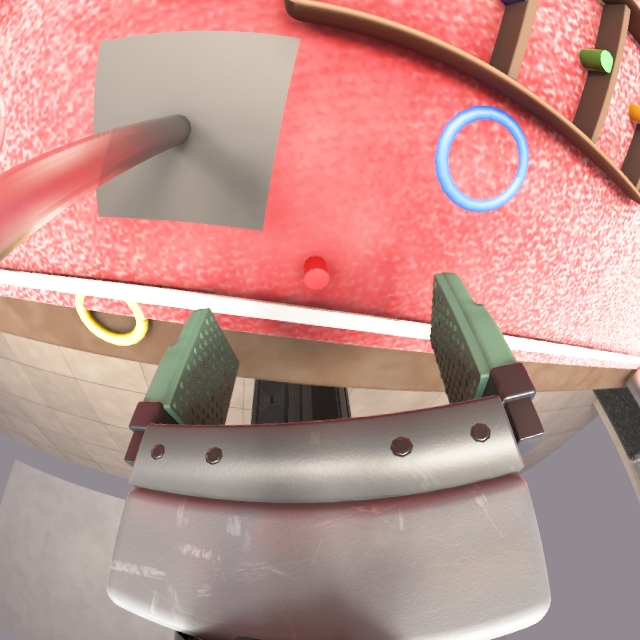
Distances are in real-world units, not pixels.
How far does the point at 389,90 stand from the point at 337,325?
141mm

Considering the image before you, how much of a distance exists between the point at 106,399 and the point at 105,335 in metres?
1.855

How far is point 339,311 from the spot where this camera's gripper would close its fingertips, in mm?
58

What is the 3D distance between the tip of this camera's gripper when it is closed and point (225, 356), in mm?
48

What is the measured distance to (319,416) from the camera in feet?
1.969

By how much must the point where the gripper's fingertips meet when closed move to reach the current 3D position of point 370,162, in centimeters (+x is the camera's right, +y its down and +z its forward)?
(2.3, -8.0, 0.2)

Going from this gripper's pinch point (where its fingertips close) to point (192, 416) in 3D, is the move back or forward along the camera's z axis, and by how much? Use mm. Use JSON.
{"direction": "back", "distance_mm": 32}

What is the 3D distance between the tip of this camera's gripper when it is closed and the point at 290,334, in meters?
0.080

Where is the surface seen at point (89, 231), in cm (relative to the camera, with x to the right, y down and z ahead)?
(-14.2, -5.4, 14.1)

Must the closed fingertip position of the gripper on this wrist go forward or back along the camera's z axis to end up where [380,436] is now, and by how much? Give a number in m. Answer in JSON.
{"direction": "back", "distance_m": 0.071}

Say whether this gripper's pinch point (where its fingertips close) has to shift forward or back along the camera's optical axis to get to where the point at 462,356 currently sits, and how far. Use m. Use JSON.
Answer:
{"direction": "back", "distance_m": 0.042}

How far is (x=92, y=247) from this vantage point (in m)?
0.149

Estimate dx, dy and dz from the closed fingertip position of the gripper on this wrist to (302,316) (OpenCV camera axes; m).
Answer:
(-0.013, -0.004, 0.055)

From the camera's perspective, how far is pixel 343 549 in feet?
0.142

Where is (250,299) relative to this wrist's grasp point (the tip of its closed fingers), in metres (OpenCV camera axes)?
(-0.044, -0.014, 0.047)

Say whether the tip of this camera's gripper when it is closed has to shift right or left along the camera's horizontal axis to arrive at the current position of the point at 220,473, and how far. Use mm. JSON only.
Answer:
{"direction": "left", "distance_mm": 25}

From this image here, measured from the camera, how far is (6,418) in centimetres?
187.5

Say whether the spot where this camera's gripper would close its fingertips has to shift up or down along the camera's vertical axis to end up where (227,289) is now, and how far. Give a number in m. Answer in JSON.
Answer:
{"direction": "up", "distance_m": 0.020}

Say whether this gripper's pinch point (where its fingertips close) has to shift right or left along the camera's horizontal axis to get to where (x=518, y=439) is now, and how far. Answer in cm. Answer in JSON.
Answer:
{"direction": "right", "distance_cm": 4.6}

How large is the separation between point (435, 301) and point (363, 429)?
70mm
